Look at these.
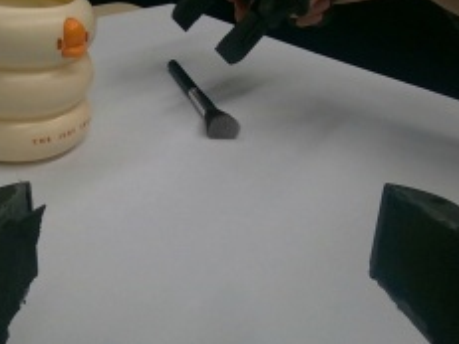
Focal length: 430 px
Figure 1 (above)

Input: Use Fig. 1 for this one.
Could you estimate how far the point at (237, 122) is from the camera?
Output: 0.365 m
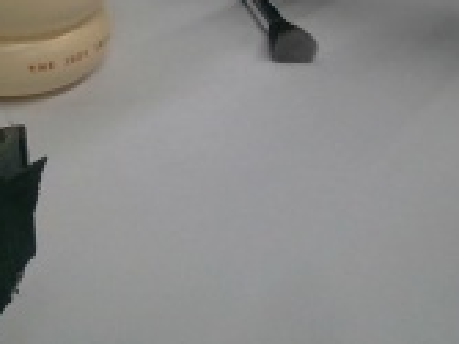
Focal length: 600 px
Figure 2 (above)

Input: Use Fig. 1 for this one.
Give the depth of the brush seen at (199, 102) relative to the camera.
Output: 0.393 m
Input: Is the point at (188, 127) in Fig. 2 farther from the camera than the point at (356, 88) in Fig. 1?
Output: no
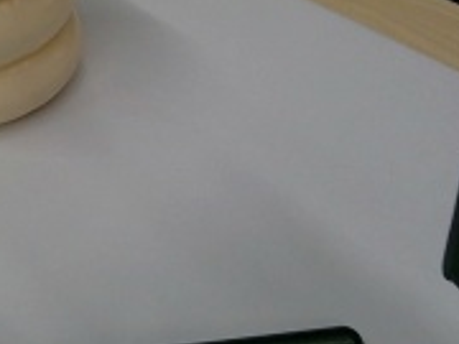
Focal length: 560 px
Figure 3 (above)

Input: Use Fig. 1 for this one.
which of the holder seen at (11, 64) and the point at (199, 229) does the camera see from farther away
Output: the point at (199, 229)
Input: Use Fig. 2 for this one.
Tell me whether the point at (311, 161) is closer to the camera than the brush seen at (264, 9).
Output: yes
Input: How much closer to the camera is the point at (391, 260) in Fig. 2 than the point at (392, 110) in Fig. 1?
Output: 0.255 m
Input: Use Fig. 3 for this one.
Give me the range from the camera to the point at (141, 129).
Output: 0.251 m
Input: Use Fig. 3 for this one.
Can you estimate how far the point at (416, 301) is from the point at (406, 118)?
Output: 0.095 m
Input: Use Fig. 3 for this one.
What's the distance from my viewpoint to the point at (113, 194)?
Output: 0.226 m
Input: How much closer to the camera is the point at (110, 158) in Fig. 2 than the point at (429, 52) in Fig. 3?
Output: 0.084 m
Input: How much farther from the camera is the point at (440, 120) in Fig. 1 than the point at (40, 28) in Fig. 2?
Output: 0.249 m
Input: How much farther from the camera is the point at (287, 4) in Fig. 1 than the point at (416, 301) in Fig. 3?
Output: 0.118 m
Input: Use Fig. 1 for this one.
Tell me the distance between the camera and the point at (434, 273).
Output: 0.087 m
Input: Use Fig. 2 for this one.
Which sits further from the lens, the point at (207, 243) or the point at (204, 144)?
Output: the point at (204, 144)
